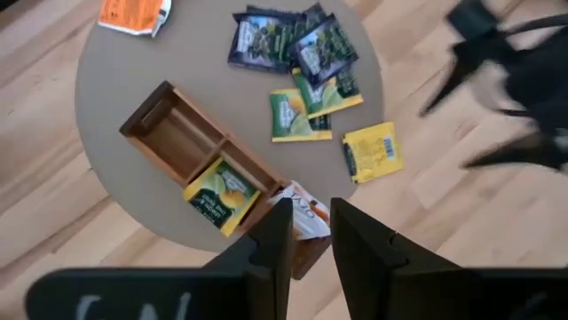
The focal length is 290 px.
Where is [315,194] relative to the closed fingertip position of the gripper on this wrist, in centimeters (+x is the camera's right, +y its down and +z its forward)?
(2.7, 2.1, 25.9)

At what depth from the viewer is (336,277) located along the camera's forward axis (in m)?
0.373

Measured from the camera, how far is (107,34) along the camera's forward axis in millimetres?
341

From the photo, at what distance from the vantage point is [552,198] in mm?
404

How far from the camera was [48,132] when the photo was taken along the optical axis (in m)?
0.335

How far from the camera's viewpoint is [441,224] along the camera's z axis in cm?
38.7

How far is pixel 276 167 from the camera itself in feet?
1.190

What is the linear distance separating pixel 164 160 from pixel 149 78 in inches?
4.03

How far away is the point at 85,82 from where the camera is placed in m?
0.338

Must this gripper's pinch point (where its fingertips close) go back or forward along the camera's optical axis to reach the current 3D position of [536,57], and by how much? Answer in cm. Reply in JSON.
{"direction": "forward", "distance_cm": 9.5}

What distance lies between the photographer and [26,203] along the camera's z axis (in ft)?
1.092

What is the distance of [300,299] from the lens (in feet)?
1.204

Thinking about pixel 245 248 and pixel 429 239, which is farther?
pixel 429 239

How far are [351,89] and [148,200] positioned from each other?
0.287 m

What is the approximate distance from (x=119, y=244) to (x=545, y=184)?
57.6cm

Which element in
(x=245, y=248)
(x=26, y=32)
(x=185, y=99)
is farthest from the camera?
(x=26, y=32)

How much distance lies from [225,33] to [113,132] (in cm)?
18.2

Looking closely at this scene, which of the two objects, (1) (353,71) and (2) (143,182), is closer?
(2) (143,182)

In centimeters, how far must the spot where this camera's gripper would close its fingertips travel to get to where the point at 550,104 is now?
18.2

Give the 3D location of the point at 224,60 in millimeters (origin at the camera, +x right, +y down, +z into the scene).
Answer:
(-77, -126, 355)

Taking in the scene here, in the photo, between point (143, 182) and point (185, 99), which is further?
point (143, 182)

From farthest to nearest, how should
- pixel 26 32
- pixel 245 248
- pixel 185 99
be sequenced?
1. pixel 26 32
2. pixel 185 99
3. pixel 245 248

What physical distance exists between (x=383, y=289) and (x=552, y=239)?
1.650ft

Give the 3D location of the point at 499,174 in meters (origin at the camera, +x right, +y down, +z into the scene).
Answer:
(0.296, 0.017, 0.396)

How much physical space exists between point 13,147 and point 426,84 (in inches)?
20.32

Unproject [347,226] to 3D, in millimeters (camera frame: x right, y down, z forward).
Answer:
(17, 18, 81)

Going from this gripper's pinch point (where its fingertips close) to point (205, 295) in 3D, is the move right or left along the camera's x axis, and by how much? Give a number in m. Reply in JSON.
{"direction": "left", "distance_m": 0.020}
